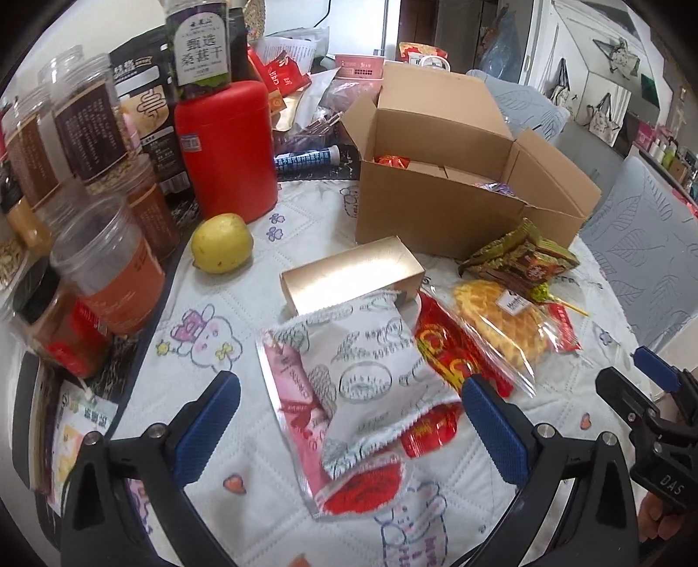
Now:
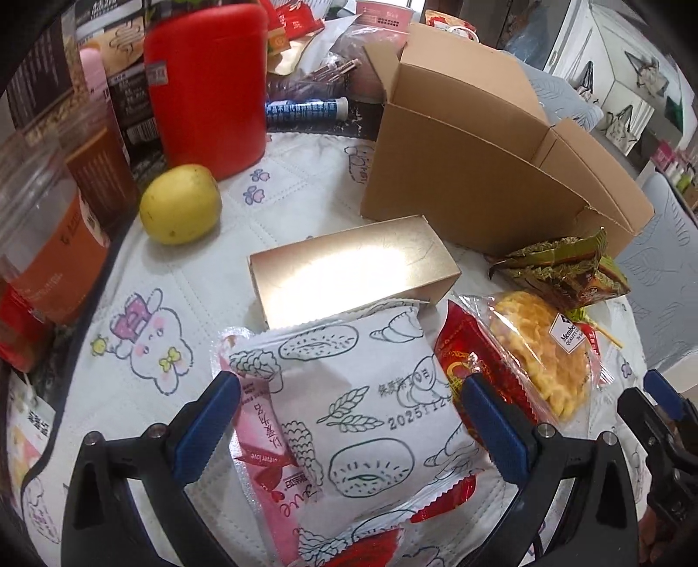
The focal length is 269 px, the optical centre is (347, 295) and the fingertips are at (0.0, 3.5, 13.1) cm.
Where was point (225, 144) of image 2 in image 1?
[247, 196]
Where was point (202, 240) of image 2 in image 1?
[240, 269]
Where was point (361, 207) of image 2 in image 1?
[355, 236]
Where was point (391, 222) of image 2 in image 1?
[375, 243]
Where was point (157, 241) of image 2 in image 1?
[205, 271]
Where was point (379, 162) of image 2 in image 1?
[364, 198]
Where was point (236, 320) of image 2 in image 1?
[272, 321]
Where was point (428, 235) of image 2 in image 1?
[400, 248]
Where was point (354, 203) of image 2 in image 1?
[350, 233]
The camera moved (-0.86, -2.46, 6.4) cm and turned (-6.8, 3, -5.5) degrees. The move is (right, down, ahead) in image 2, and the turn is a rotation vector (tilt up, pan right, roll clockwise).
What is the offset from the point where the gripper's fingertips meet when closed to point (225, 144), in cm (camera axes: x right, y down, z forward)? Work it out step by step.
In image 1: (247, 196)
Lens distortion: too large to triangulate
Depth: about 17.3 cm
Right of the camera: about -9.7 cm
Down from the camera: about -12.0 cm
From the fingertips = (right, down, depth) - fingertips = (-9.7, -12.0, 17.3) - (0.0, 3.5, 13.1) = (-9.7, -15.5, 4.2) cm
Between the fingers? no
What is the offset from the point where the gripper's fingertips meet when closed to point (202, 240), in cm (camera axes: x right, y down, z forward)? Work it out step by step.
In image 1: (240, 269)
Lens distortion: too large to triangulate
Depth: about 16.4 cm
Right of the camera: about -10.0 cm
Down from the camera: about -3.8 cm
From the fingertips = (right, down, depth) - fingertips = (-10.0, -3.8, 16.4) - (0.0, 3.5, 13.1) = (-10.0, -7.3, 3.3) cm
Between the fingers? no
